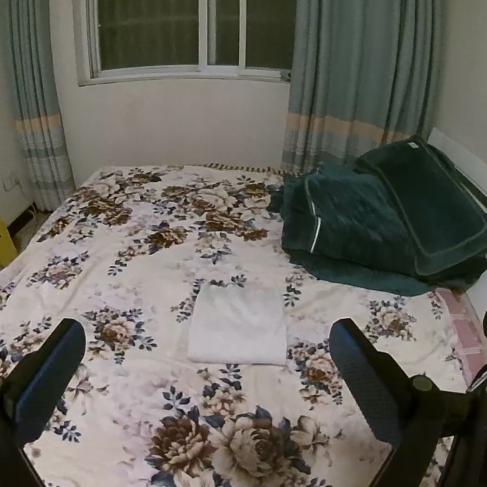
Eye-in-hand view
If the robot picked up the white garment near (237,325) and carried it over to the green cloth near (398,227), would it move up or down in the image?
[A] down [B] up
B
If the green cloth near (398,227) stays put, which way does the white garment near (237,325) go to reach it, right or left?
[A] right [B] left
A
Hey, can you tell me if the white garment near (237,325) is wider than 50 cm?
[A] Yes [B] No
B
